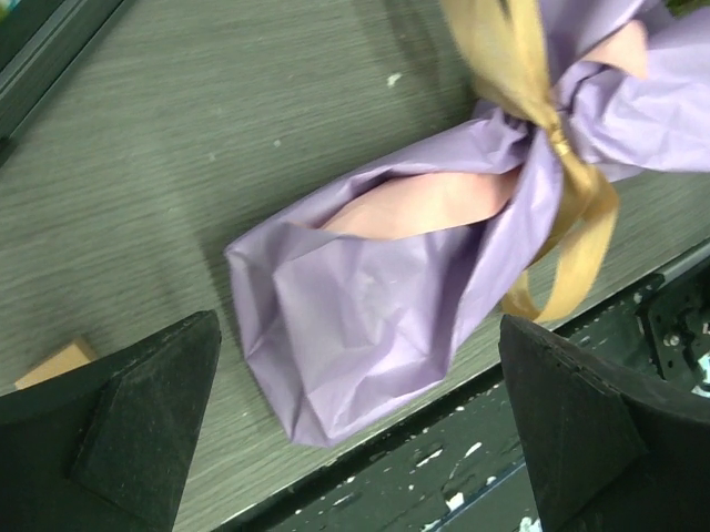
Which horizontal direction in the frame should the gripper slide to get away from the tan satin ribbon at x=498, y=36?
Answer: left
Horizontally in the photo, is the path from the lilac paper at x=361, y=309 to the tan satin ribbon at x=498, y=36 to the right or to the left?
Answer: right
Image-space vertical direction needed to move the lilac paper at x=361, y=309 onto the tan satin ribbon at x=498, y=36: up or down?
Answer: up
